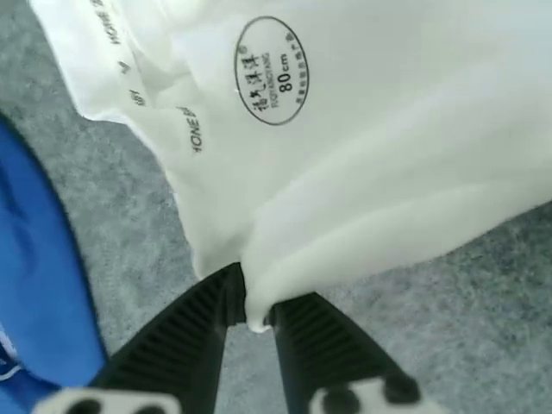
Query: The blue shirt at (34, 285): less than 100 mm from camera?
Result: nope
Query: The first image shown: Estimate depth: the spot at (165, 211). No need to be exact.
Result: 186 mm
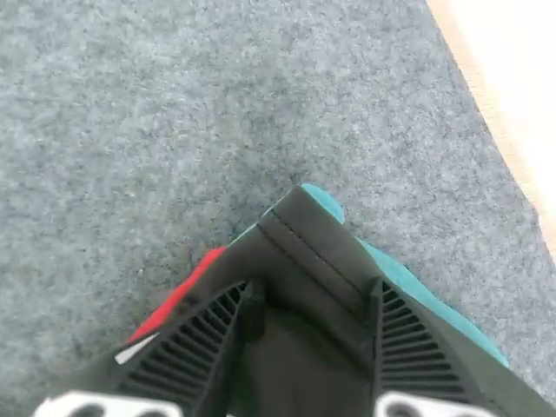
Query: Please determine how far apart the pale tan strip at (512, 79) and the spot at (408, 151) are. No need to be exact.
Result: 89 mm
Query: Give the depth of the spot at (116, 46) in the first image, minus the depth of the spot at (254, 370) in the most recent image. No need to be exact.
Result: 26 mm
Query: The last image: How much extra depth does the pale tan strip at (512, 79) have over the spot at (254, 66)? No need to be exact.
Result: 49 mm
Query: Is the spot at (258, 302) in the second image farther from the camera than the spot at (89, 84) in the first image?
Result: nope
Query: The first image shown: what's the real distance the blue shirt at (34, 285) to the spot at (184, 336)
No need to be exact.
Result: 138 mm
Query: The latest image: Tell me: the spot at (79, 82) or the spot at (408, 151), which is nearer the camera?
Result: the spot at (79, 82)
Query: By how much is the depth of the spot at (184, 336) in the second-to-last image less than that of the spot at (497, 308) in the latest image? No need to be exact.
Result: 107 mm
